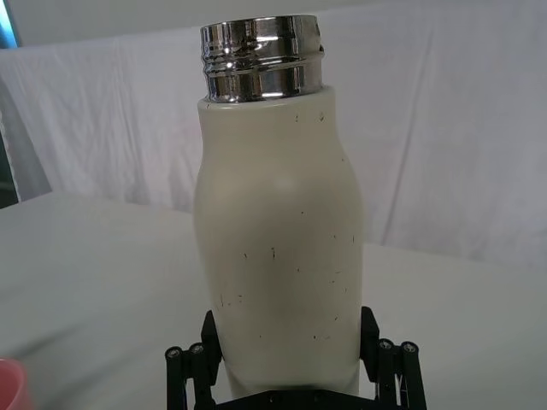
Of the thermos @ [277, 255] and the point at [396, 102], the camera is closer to the thermos @ [277, 255].
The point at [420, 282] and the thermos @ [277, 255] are 33.7 cm apart.
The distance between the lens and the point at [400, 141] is 46.4 cm.
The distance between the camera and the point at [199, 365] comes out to 14.4 cm.
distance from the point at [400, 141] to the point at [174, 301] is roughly 36.0 cm
